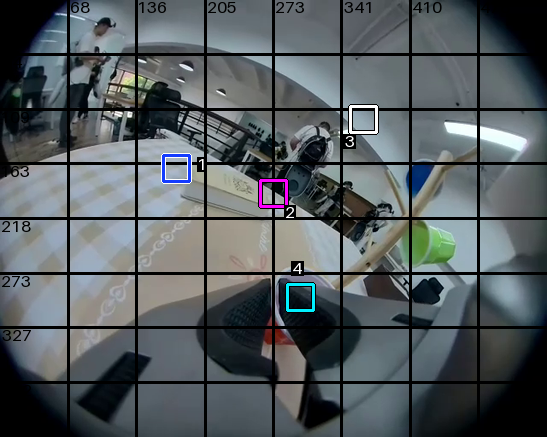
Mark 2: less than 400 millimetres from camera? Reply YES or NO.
NO
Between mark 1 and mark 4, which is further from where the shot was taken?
Of mark 4 and mark 1, the more distant from the viewpoint is mark 1.
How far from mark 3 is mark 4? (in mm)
Mark 4 and mark 3 are 3508 millimetres apart.
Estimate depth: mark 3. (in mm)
The distance from the camera to mark 3 is 2066 millimetres.
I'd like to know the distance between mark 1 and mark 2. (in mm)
Measured in 3D, the distance from mark 1 to mark 2 is 427 millimetres.
